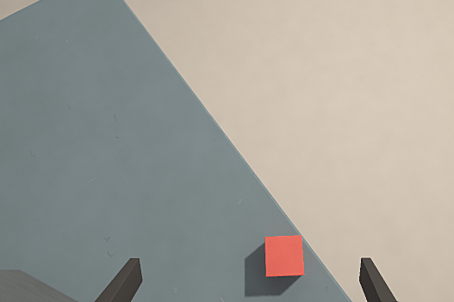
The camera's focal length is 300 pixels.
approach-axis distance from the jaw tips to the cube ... 5.6 cm.
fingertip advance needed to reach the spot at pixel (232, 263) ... 7.4 cm.
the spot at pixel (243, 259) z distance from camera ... 22.6 cm.
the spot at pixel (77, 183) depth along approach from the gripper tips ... 11.9 cm.
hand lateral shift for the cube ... Right 1.8 cm.
